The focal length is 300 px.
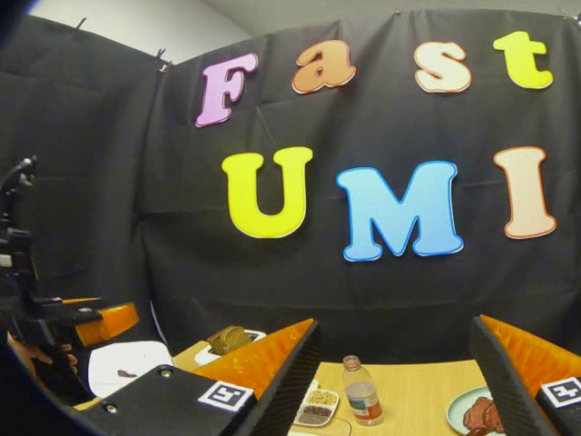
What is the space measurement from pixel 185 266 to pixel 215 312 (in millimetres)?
213

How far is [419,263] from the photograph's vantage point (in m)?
0.741

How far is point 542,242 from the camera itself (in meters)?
0.578

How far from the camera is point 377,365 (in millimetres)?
692

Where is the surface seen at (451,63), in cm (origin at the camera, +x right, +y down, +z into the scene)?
(48.2, -58.4, 71.9)

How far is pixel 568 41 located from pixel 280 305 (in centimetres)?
150.8

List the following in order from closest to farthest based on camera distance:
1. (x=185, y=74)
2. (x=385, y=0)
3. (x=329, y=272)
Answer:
(x=329, y=272)
(x=185, y=74)
(x=385, y=0)

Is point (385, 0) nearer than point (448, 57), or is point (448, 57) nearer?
point (448, 57)

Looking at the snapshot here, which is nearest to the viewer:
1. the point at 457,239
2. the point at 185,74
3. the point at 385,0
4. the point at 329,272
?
the point at 457,239

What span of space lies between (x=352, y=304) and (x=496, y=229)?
1.593ft

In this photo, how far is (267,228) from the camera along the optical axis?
930 mm

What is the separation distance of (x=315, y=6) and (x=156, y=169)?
1.974 m

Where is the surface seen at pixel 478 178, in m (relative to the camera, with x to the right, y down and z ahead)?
(0.513, -0.123, 0.675)

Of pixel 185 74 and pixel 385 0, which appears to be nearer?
pixel 185 74

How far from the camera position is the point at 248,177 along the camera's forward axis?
96.7 centimetres

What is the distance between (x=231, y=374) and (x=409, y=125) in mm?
852

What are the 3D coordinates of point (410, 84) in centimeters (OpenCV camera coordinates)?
(34.9, -47.9, 77.1)

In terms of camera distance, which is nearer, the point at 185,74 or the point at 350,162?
the point at 350,162

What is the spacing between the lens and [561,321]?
522mm

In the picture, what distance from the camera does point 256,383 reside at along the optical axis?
9.4 centimetres

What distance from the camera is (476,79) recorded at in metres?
0.682

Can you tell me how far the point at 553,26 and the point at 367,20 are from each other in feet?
2.509

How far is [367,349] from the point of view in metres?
0.802
